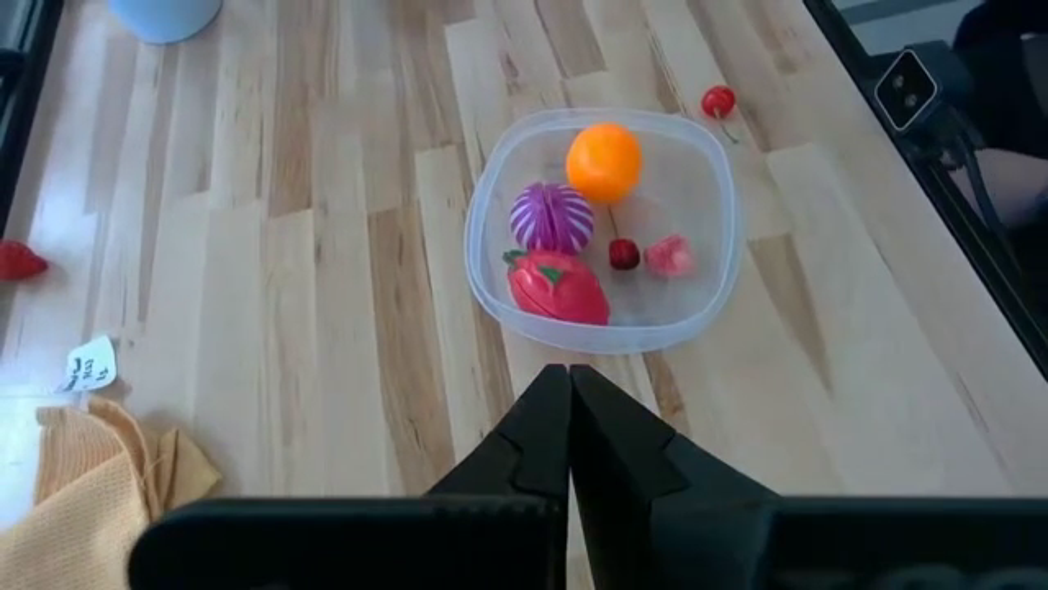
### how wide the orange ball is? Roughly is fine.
about 51 mm

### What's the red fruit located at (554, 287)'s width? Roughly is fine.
about 41 mm

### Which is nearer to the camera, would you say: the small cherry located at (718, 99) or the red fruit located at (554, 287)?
the red fruit

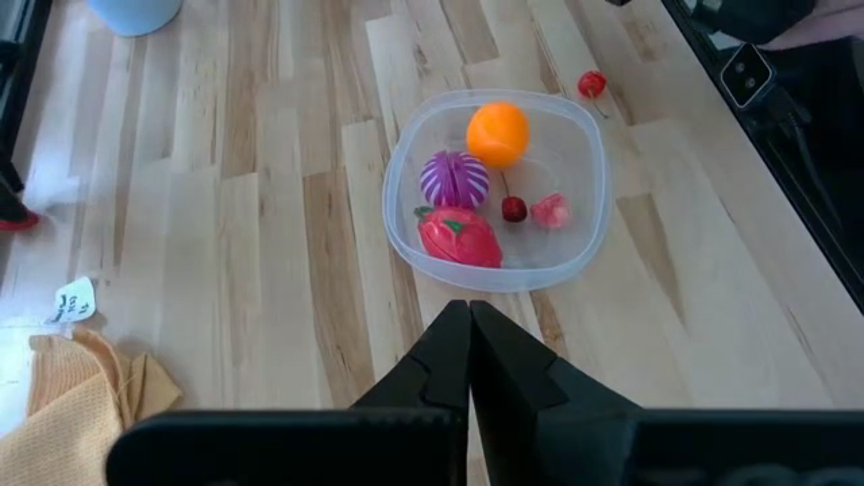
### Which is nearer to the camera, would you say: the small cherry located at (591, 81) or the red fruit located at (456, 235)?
the red fruit

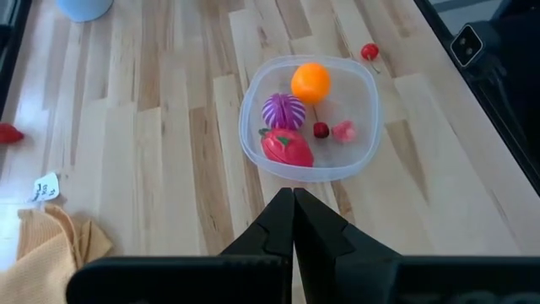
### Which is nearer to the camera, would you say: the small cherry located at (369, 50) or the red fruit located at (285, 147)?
the red fruit

